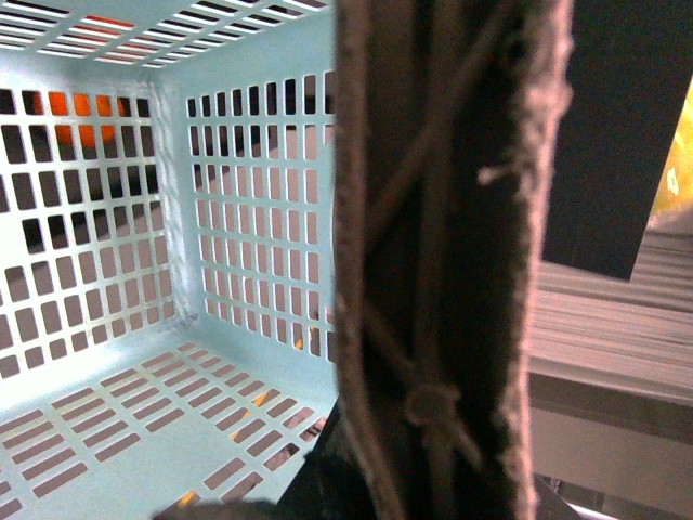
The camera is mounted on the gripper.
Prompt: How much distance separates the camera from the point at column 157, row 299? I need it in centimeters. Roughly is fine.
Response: 34

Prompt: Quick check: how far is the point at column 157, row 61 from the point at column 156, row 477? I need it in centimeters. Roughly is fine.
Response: 25

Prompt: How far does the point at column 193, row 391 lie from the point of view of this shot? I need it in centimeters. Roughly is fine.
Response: 30

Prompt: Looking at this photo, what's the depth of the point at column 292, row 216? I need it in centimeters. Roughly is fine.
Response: 29

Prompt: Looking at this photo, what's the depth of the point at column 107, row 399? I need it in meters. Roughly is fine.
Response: 0.29

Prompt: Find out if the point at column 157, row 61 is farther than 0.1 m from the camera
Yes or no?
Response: yes

